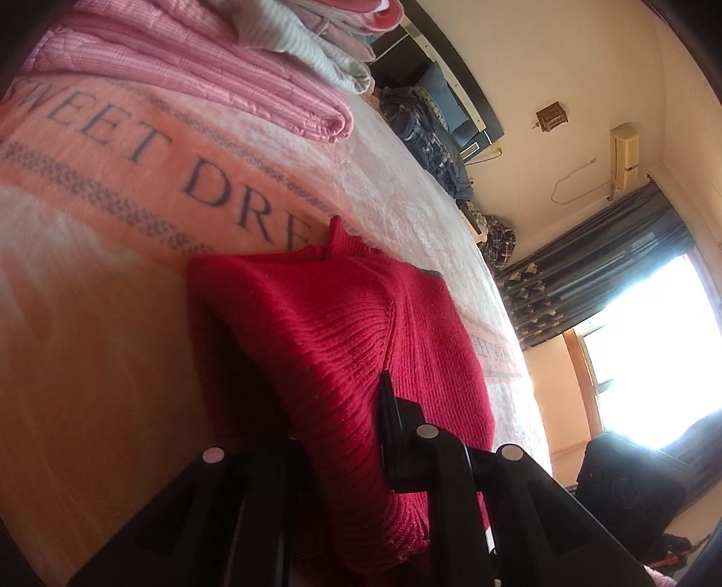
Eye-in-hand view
the spot at (x=189, y=302) or the spot at (x=331, y=375) nearer to camera

The spot at (x=331, y=375)

I want to know how far the spot at (x=469, y=291) is from the camera.

Roughly 59.9 cm

Is it the case that the spot at (x=544, y=336) is closer to the camera than the spot at (x=464, y=139)?

No

I'd like to know the distance between the spot at (x=189, y=302) and the spot at (x=469, y=291).

Roughly 59.1 cm

What distance is the spot at (x=334, y=418) from the camera at?

Roughly 7.6 cm

The spot at (x=343, y=404) is less than 10 cm from camera, true?

Yes

Tell me how far it is between the spot at (x=544, y=336) and the spot at (x=334, y=418).

Roughly 274.9 cm

